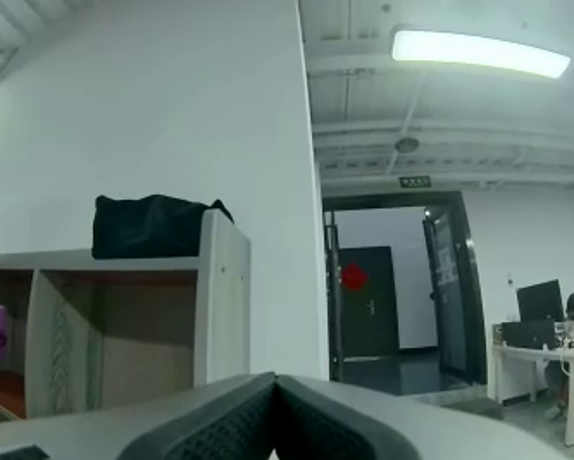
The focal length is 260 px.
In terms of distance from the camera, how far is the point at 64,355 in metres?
0.27

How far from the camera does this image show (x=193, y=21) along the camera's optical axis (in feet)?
2.04

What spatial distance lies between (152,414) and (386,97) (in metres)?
2.33

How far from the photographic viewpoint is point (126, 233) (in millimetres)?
305

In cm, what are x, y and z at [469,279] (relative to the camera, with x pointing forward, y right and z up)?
(281.9, 227.1, -59.7)

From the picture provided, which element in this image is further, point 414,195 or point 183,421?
point 414,195

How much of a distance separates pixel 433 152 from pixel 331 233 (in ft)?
5.62

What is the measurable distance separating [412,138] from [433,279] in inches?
85.96

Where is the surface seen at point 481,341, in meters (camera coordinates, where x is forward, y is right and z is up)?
(2.480, 2.290, -1.277)

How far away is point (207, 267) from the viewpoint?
221 millimetres

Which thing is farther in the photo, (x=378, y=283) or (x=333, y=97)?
(x=378, y=283)

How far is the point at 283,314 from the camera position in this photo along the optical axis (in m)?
0.33

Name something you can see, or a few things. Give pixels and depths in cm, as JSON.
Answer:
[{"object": "dark doorway", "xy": [386, 298], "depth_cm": 345.2}]

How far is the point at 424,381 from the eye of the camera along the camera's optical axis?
2706 mm

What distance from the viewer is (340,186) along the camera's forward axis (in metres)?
3.18

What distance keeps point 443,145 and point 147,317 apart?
3.10 metres

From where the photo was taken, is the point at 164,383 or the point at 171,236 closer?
the point at 171,236

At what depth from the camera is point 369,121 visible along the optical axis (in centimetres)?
216.3
